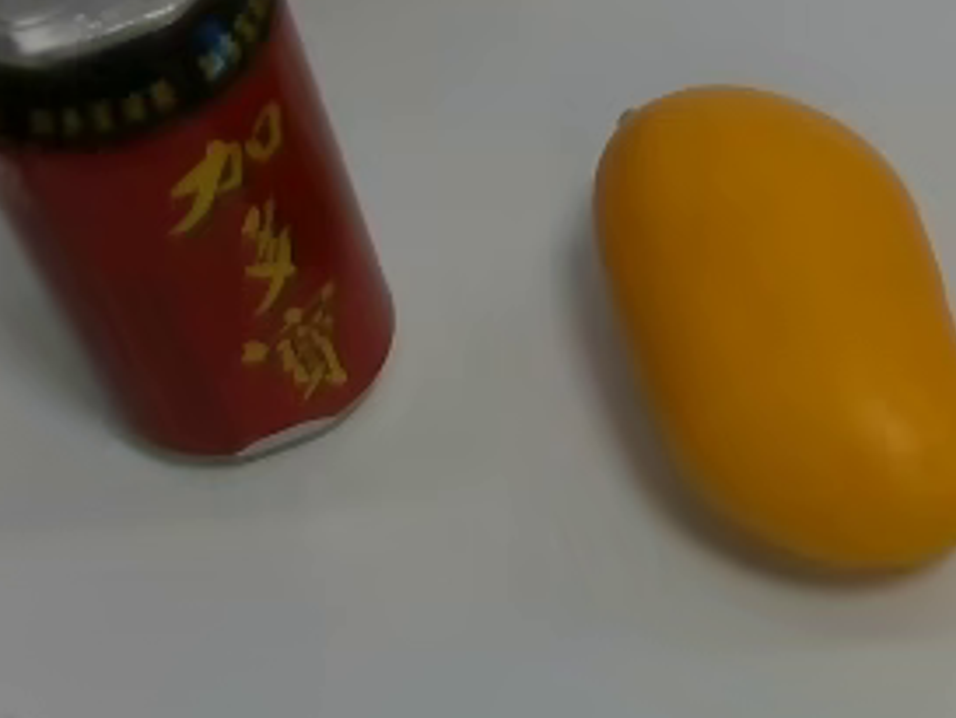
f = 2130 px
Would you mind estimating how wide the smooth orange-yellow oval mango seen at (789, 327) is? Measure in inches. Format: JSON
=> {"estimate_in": 2.5}
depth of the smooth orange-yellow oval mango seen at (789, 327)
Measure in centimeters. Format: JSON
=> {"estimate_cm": 40.0}
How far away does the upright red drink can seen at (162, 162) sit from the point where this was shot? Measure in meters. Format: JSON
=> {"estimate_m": 0.382}
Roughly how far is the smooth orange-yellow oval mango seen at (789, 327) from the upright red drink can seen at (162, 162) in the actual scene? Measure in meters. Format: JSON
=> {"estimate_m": 0.116}
